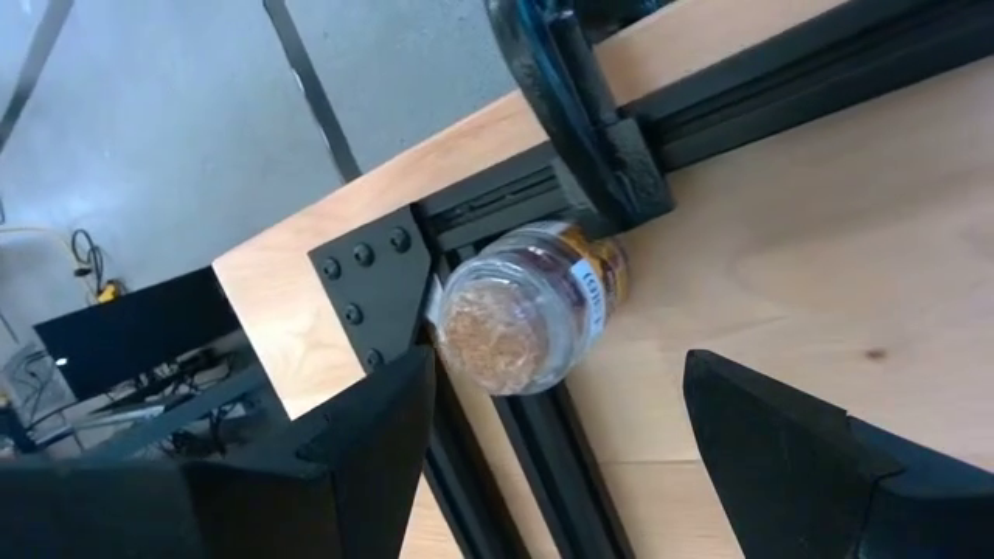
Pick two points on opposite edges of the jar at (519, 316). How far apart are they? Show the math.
Physical span ≈ 6.1 cm
Edge pixels: (446, 365), (620, 249)
Span in the image = √((620 - 446)² + (365 - 249)²) = 209 px
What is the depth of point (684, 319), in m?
0.155
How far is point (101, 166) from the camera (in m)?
2.051
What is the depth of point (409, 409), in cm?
8.4
